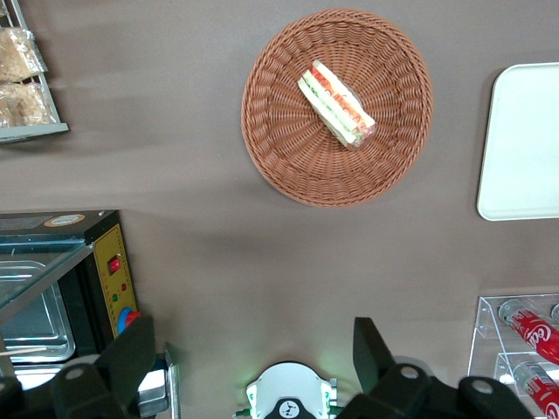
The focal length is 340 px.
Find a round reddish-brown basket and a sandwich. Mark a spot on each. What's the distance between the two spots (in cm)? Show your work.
Round reddish-brown basket: pixel (279, 147), depth ≈ 57.7 cm
Sandwich: pixel (336, 103), depth ≈ 46.7 cm
Difference in the image plane ≈ 8.9 cm
Depth difference = 57.7 - 46.7 = 11.0 cm
Total distance = sqrt(difference in the image plane^2 + depth difference^2) = sqrt(8.9^2 + 11.0^2) = 14.1 cm
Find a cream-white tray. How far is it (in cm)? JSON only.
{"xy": [525, 140], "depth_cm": 58.2}
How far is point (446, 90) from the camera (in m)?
0.557
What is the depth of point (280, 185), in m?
0.561
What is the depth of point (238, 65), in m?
0.546
